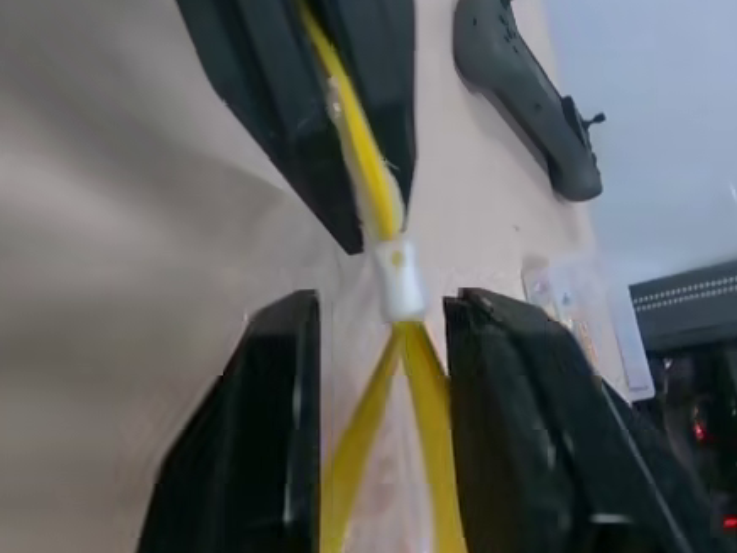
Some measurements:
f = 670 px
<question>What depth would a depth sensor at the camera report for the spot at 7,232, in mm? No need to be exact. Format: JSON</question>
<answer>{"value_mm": 149}</answer>
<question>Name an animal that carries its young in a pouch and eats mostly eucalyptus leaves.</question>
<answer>The koala carries its young in a pouch and eats mostly eucalyptus leaves.</answer>
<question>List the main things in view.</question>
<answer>black gripper fingers, yellow strip, white sleeve-like piece, dark grey controller-like device</answer>
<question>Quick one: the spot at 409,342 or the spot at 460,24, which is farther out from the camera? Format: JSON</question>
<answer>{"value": "spot at 460,24"}</answer>
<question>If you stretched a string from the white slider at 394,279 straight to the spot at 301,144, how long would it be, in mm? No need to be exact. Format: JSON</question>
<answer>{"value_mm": 33}</answer>
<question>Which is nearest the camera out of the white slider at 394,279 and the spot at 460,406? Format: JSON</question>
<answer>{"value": "spot at 460,406"}</answer>
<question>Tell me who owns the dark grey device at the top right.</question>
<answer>I can't tell who owns it from the photo.</answer>
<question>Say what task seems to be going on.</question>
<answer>handling a yellow strip threaded through a white piece</answer>
